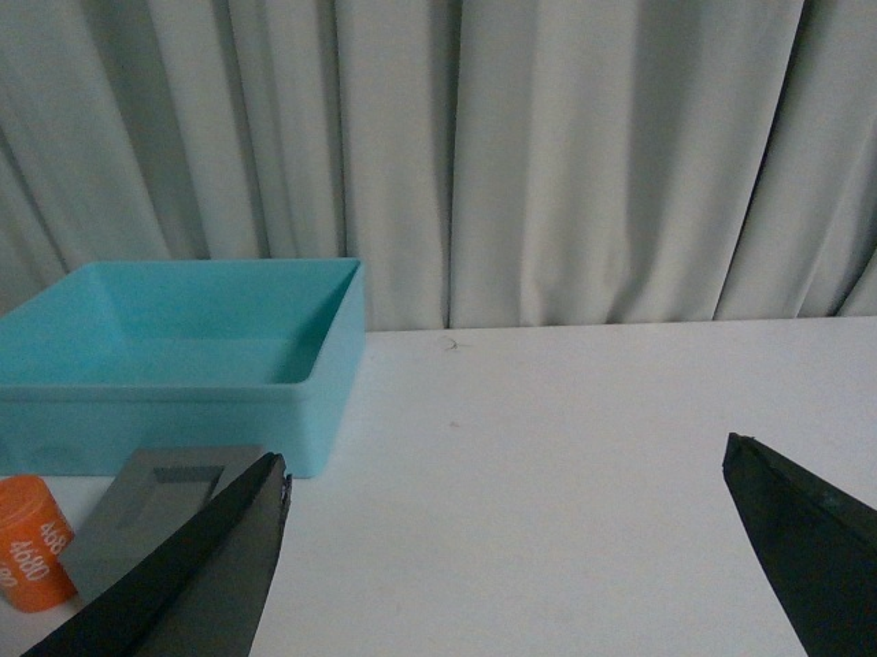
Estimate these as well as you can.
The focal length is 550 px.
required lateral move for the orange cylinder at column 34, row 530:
left
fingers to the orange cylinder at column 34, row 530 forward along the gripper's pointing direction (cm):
15.6
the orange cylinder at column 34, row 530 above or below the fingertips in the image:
below
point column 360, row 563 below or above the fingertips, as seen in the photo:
below
